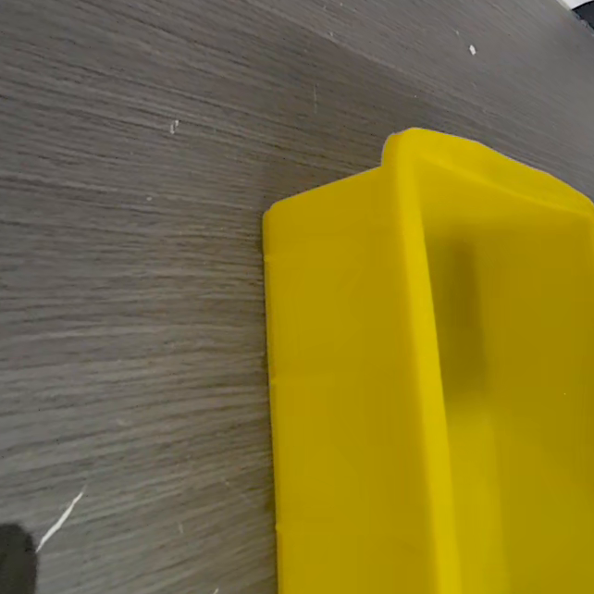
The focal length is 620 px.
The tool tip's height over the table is 10.3 cm.
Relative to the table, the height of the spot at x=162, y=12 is 0.0 cm.
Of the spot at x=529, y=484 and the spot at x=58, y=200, the spot at x=58, y=200 is lower.
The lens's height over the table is 17.4 cm.
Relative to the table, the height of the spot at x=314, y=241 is 3.0 cm.
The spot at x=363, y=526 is 4.5 cm above the table.
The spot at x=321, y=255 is 3.4 cm above the table.
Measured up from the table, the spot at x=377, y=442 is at 5.3 cm.
